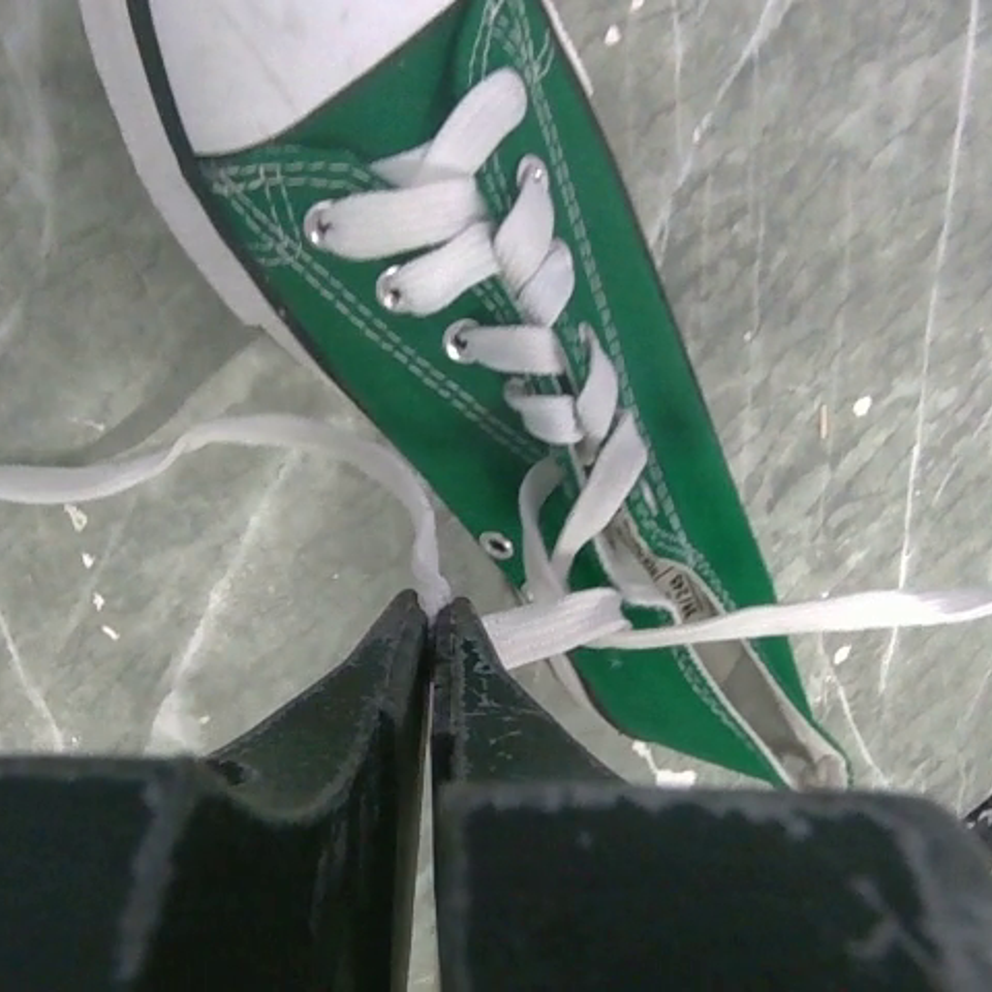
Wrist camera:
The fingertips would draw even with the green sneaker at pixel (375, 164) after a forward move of 7.0 centimeters.
